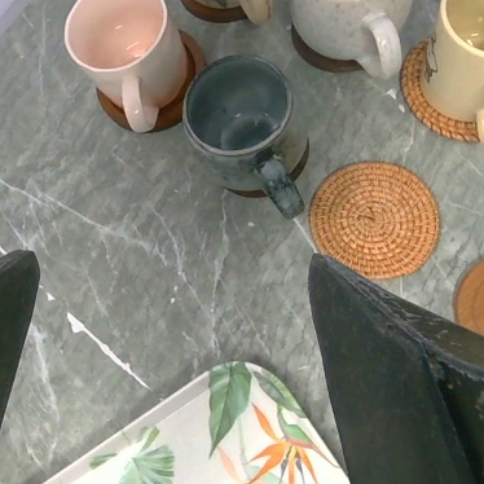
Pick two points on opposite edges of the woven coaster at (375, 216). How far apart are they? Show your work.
Real size ~ 9.8 cm
Edge pixels: (321, 186), (432, 249)
Apparent size = sqrt((432 - 321)**2 + (249 - 186)**2) = 128 px
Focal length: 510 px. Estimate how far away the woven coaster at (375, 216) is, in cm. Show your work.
Distance = focal length * real size / apparent size = 510 * 9.8 / 128 = 39.0 cm
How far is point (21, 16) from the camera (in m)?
0.561
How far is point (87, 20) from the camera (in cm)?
43.0
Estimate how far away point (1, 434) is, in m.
0.442
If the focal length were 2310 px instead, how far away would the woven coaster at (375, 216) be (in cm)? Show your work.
Distance = focal length * real size / apparent size = 2310 * 9.8 / 128 = 176.9 cm
